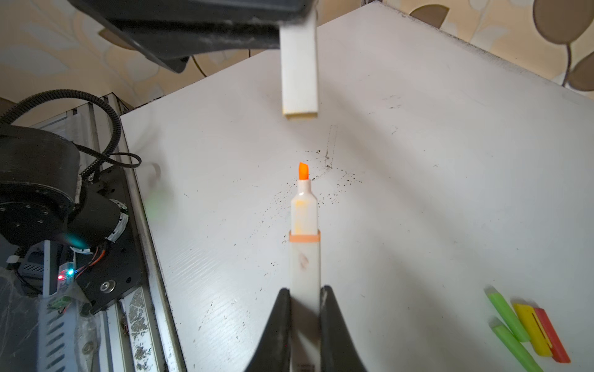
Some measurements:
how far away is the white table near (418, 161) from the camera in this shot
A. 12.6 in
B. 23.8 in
A

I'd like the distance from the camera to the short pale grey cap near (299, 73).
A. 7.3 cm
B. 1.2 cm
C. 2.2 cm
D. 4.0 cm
A

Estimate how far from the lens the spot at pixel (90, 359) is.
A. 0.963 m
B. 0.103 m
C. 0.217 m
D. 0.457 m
C

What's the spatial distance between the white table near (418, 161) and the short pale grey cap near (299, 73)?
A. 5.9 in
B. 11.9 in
B

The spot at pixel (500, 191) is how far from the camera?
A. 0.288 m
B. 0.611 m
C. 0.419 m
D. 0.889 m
A

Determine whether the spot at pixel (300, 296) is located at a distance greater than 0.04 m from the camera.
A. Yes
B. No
A

